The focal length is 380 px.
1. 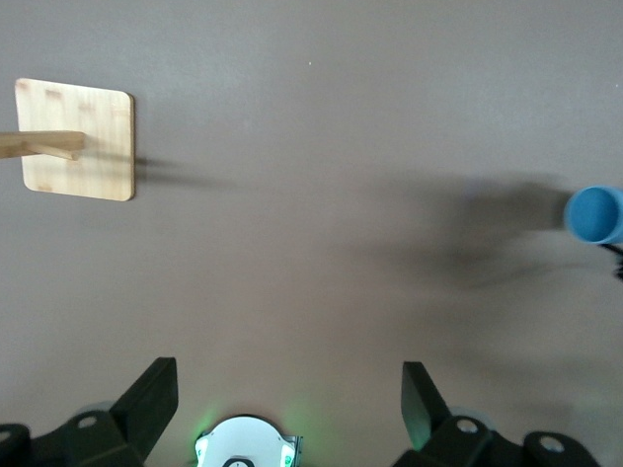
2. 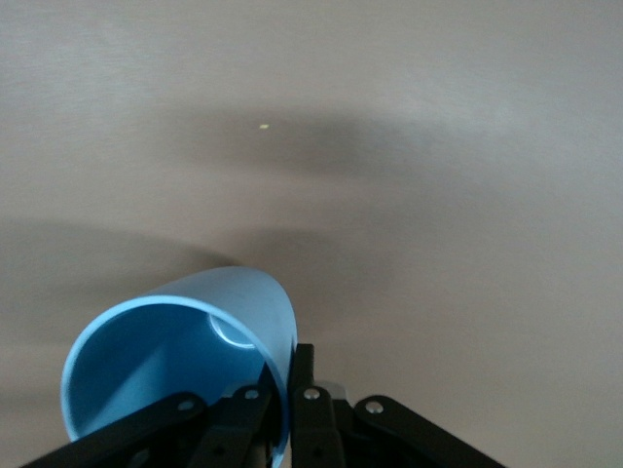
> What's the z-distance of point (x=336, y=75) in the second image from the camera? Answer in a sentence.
The depth is 8.5 inches.
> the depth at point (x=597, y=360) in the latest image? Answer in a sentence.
It's about 14.4 inches away.
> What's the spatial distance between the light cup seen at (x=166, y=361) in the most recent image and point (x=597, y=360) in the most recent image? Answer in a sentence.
The distance is about 15.6 inches.
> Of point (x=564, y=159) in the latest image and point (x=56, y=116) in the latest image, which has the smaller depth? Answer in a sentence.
The nearer one is point (x=56, y=116) in the latest image.
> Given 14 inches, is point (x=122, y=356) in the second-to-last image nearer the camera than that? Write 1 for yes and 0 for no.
0
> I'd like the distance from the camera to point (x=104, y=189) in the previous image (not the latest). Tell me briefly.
22.6 inches, roughly.
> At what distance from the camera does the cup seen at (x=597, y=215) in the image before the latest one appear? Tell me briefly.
Estimated at 21.8 inches.
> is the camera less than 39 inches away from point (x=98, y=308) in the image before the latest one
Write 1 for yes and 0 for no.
1
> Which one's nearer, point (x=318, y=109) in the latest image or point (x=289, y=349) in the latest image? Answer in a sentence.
Point (x=289, y=349) in the latest image is closer.
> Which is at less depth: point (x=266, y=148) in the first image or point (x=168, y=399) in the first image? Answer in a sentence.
Point (x=168, y=399) in the first image is closest.
